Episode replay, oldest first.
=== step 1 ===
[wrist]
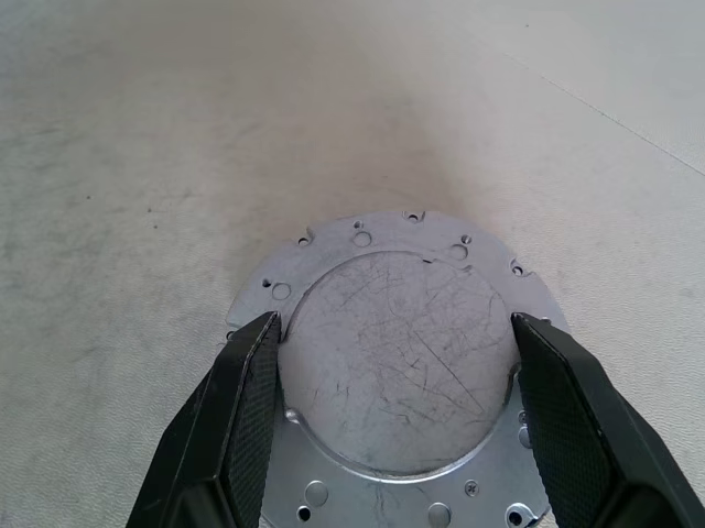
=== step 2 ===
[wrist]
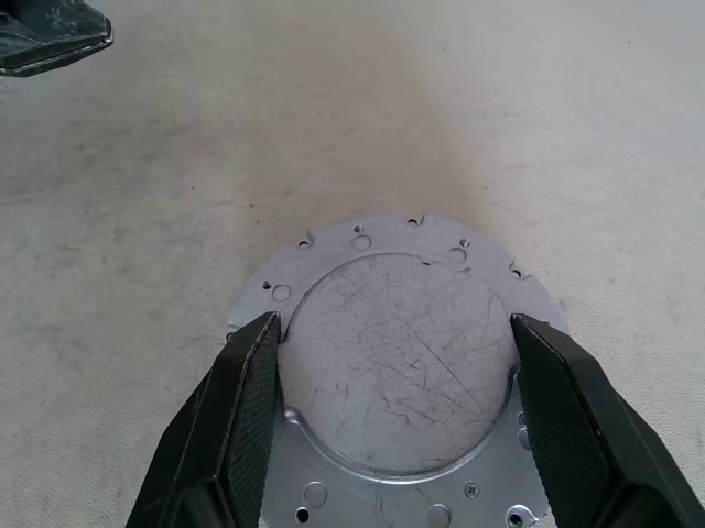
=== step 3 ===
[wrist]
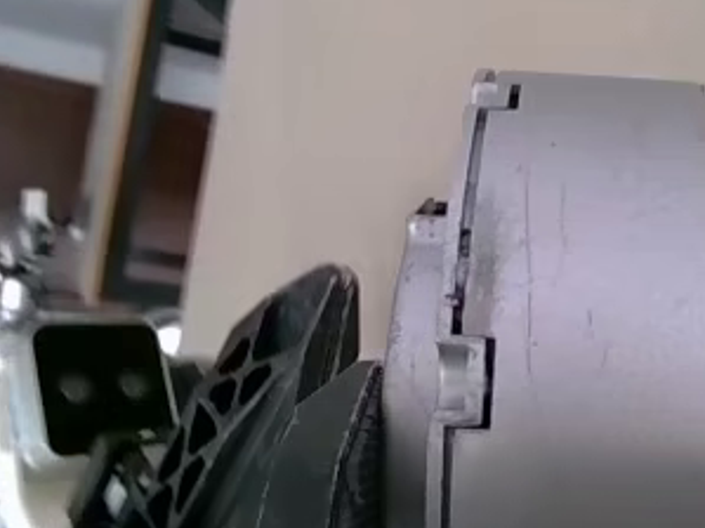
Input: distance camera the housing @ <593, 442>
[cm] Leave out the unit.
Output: 7.4
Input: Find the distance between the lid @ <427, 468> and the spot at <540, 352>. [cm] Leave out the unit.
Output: 1.3
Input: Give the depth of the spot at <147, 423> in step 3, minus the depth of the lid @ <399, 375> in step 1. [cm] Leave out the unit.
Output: 14.6
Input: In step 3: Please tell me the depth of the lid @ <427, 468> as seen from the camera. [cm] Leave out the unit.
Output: 7.7
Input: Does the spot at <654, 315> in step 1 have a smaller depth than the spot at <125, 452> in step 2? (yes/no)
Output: no
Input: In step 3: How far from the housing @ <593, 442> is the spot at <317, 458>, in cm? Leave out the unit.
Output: 2.3
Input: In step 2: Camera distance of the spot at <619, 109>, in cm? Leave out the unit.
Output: 17.1
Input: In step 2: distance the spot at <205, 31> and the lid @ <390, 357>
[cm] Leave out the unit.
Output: 18.4
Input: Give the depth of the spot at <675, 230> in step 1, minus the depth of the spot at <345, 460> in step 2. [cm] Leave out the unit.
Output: 5.3
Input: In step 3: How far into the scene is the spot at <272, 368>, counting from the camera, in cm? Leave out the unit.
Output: 16.6
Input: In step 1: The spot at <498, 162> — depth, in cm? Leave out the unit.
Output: 15.7
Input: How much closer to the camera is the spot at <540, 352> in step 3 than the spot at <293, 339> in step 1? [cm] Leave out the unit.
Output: 2.2
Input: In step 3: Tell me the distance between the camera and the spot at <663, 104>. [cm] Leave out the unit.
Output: 9.4
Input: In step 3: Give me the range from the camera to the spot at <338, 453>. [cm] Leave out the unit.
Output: 7.8
